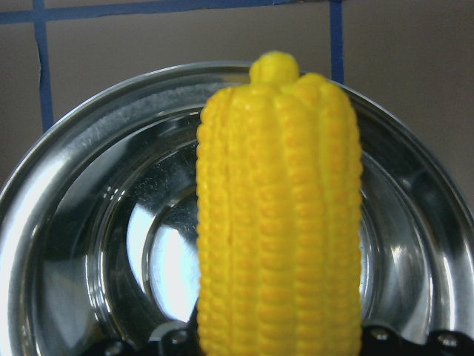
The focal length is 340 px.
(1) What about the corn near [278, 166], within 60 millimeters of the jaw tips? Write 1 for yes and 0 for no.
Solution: 0
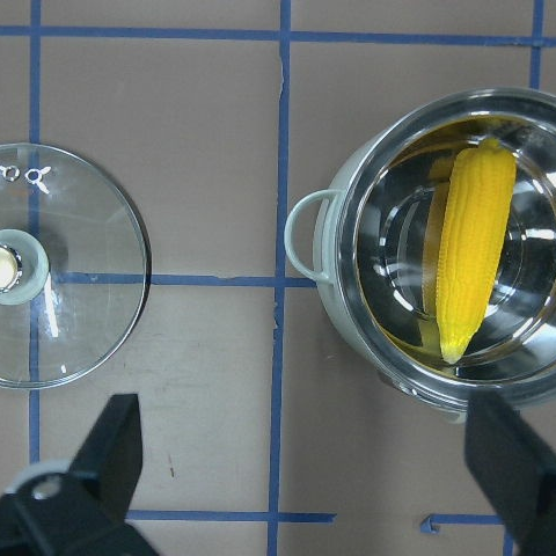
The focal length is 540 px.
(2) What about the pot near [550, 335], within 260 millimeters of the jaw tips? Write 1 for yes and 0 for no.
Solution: 0
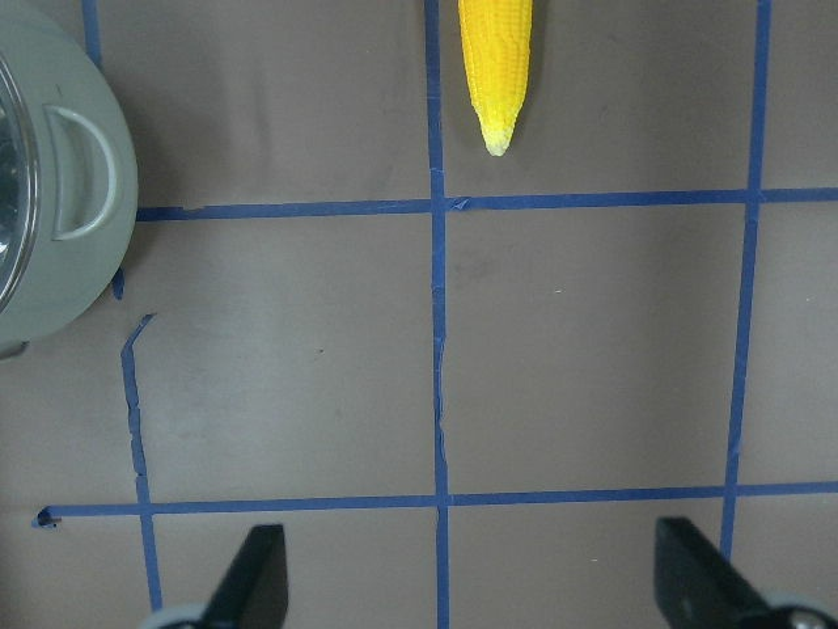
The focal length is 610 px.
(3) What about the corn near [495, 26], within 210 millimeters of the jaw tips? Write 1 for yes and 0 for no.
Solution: 0
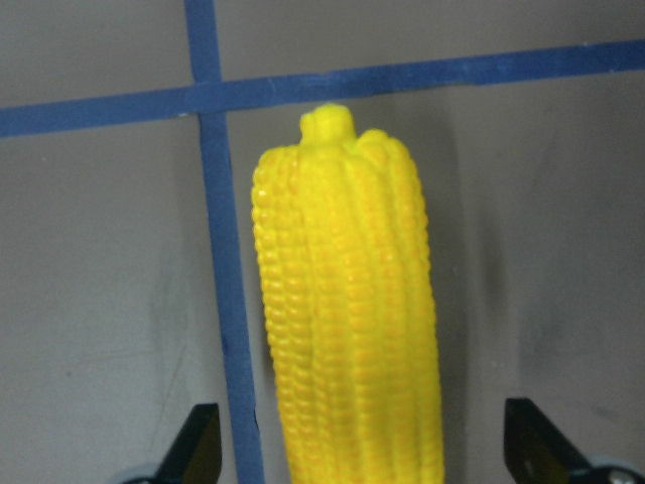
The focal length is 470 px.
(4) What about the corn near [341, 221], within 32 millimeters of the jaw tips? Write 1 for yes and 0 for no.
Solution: 0
